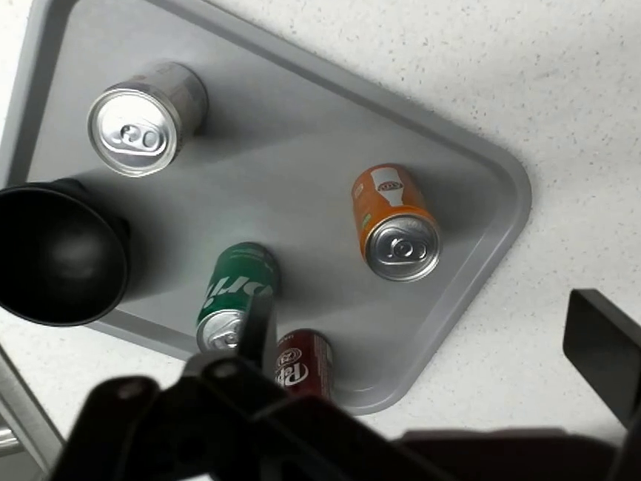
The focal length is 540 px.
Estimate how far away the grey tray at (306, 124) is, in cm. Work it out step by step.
Actual size ≈ 41.2 cm
Edge pixels: (13, 98), (459, 316)
Size in the image = √((459 − 13)² + (316 − 98)²) = 496 px
Distance from the camera = focal length × actual size ÷ size in the image = 540 × 41.2 ÷ 496 = 44.9 cm
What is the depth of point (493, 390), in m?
0.570
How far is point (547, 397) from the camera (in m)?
0.577
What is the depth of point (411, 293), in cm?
50.8
